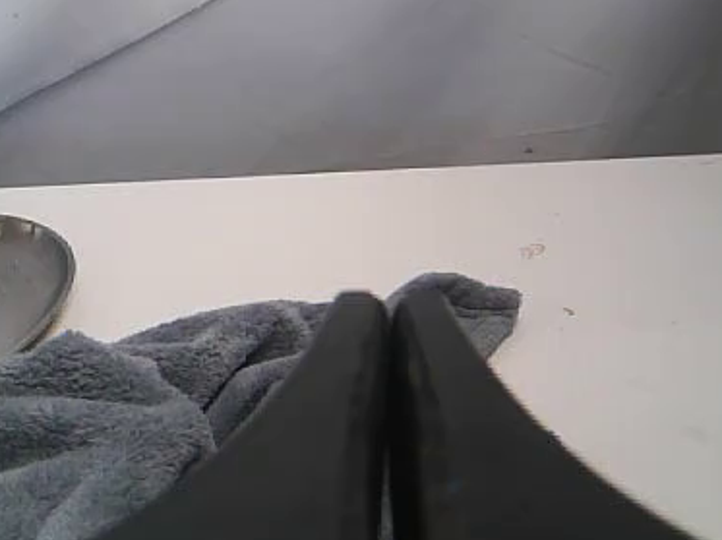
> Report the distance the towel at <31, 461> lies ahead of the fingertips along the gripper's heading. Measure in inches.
6.1
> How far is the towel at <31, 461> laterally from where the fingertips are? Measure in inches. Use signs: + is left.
4.4
